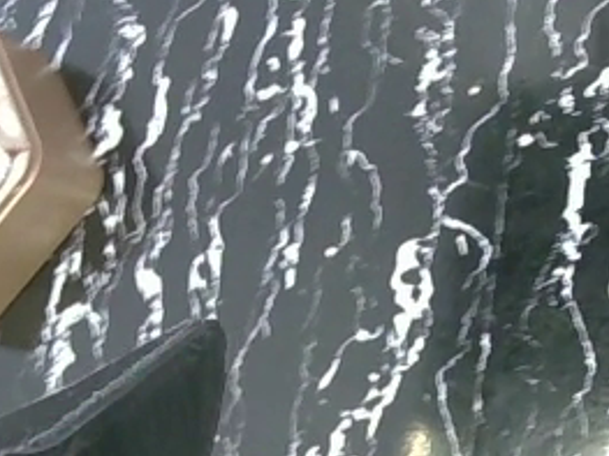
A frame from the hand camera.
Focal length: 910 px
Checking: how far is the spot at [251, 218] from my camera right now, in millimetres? 594 mm
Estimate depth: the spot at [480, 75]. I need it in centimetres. 50.2 cm
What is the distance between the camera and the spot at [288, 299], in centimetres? 55.5 cm
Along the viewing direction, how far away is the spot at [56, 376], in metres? 0.683 m
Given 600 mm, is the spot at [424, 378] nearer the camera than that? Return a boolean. true
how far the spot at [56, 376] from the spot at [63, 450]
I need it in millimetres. 606 mm
